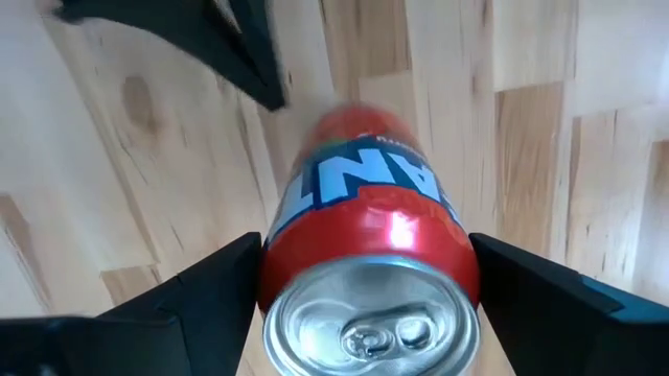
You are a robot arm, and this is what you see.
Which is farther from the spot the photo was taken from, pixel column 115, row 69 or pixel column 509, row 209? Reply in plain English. Pixel column 509, row 209 is further away.
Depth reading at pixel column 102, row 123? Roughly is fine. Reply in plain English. Approximately 19 cm.
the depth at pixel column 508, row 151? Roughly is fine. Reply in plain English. The depth is 20 cm.
